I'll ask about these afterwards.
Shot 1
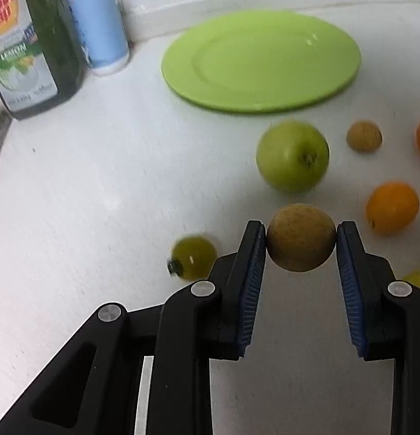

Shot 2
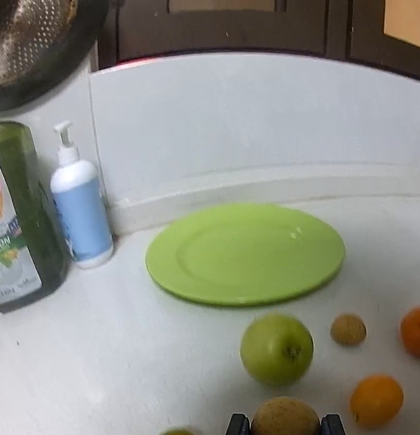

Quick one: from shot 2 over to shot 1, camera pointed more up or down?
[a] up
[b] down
b
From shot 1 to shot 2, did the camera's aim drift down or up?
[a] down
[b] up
b
